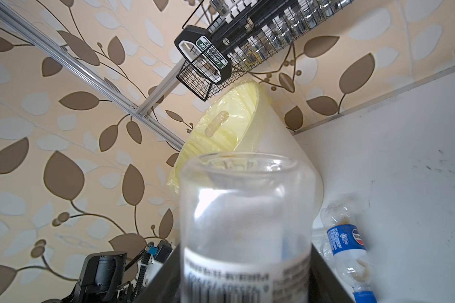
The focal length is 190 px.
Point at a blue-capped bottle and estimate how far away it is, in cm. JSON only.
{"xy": [351, 261], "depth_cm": 32.5}
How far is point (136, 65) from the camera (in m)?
0.654
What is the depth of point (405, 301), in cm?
29.3
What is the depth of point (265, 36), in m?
0.334
